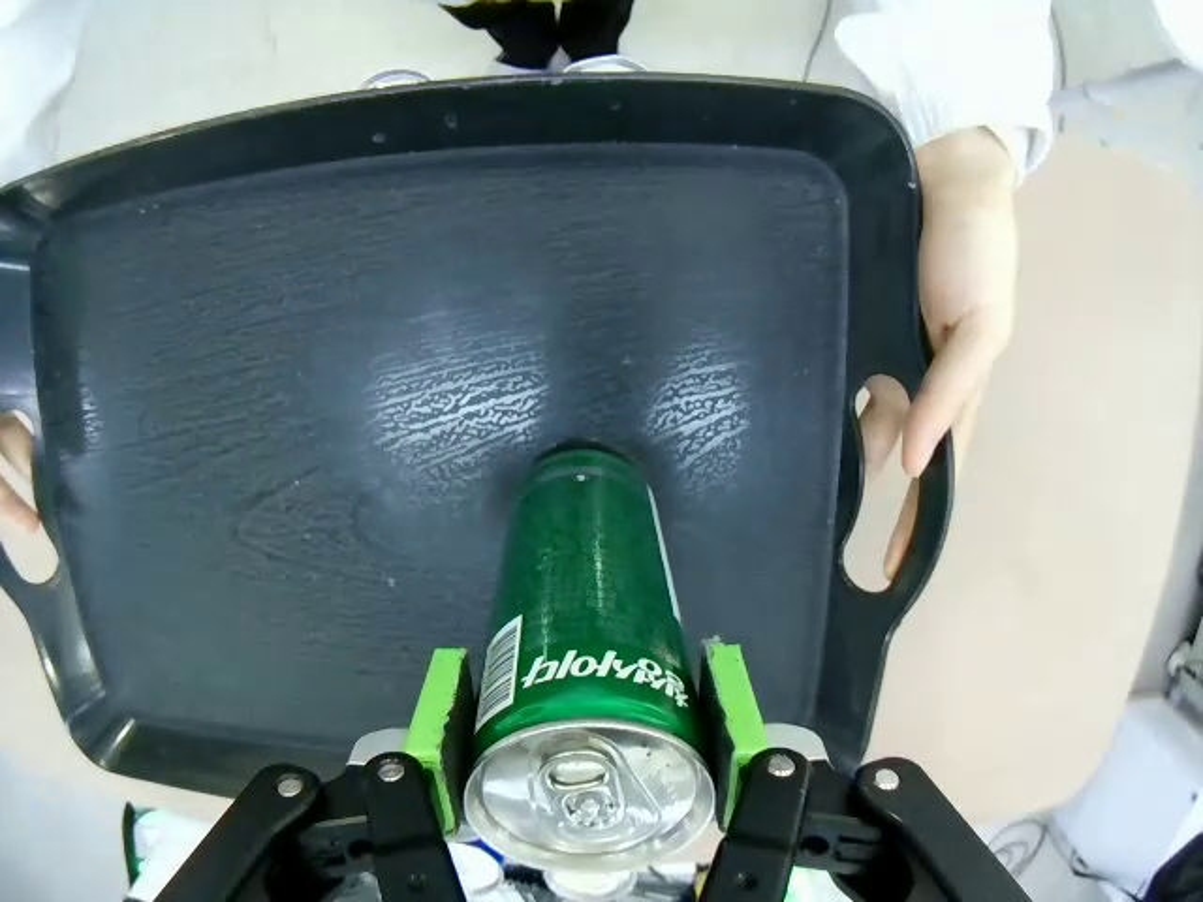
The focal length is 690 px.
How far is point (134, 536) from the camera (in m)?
0.29
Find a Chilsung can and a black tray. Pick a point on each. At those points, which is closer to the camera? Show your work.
Chilsung can: at (591, 778), depth ≈ 11.0 cm
Black tray: at (303, 329), depth ≈ 27.0 cm
Compare the depths: 11.0 < 27.0
Closer to the camera: Chilsung can
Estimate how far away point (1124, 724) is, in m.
1.47
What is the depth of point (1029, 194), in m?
0.38
